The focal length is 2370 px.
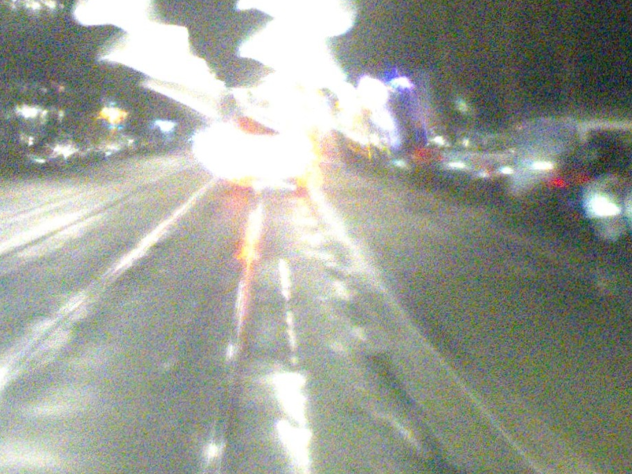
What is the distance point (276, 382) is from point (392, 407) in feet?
3.84

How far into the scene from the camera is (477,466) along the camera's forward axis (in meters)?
10.4

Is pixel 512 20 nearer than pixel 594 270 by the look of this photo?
No

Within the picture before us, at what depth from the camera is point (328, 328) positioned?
59.1ft

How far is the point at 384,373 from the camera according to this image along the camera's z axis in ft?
48.9

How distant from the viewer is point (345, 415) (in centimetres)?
1267

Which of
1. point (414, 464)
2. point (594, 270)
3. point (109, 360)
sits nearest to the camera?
point (414, 464)

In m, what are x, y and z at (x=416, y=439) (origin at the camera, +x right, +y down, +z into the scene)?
(0.49, 0.98, 11.62)

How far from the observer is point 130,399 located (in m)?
13.3

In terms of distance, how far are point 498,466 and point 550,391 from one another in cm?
301

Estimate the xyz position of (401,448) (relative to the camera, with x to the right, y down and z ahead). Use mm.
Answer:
(406, 1000, 11357)

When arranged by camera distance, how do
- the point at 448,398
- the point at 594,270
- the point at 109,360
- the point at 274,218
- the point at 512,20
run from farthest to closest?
1. the point at 512,20
2. the point at 274,218
3. the point at 594,270
4. the point at 109,360
5. the point at 448,398

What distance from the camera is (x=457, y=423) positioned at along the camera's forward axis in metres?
12.5

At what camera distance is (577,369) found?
15.4 metres

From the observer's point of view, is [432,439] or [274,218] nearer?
[432,439]

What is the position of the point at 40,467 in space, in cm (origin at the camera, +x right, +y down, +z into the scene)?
(-124, 103, 1073)

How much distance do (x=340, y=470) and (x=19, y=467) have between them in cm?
143

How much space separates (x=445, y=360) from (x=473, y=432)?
12.3 ft

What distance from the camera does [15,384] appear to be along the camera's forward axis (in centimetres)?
1348

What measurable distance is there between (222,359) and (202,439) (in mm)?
4237

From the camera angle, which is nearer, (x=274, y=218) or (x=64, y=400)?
(x=64, y=400)

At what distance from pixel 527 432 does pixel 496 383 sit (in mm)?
1938

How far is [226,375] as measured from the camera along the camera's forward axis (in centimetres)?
1420
